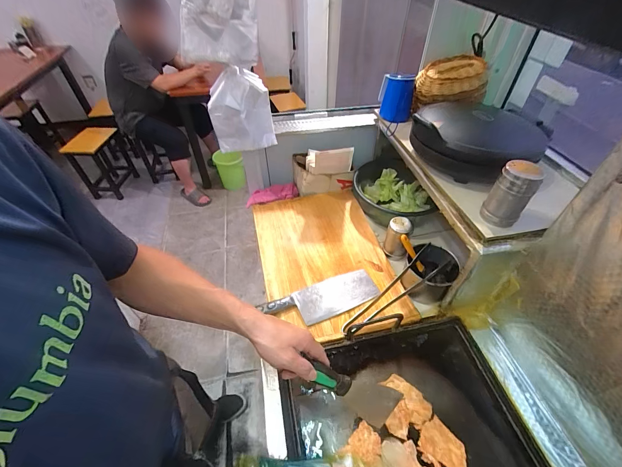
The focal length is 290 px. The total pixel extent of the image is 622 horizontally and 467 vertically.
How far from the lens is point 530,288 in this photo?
539mm

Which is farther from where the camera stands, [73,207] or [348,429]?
[348,429]

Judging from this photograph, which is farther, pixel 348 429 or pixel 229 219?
pixel 229 219

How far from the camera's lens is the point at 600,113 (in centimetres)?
65.9

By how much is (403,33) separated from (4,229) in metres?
1.366

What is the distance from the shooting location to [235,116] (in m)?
0.690

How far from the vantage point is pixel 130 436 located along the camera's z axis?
321mm

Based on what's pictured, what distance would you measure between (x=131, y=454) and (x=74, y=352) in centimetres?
17.5

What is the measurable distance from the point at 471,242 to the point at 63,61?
2.743 m

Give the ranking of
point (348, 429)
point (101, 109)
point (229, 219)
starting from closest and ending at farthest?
point (348, 429) → point (229, 219) → point (101, 109)

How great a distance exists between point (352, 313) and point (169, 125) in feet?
5.191

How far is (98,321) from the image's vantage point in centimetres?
27.3

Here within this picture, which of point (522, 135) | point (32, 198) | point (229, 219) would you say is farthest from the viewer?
point (229, 219)

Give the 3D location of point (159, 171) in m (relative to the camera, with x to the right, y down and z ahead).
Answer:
(-1.085, -0.442, 2.086)

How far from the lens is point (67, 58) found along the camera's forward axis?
1.996m

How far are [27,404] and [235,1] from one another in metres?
0.657

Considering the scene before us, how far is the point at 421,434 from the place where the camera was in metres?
0.503

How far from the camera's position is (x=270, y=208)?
846 millimetres

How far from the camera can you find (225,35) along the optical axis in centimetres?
58.0

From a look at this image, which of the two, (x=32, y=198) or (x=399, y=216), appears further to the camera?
(x=399, y=216)

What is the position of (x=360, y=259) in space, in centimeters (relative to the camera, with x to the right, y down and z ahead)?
(12.6, 6.5, 73.9)

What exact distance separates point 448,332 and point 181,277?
532 millimetres

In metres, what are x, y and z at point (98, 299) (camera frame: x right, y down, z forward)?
(-0.204, 0.063, 0.279)
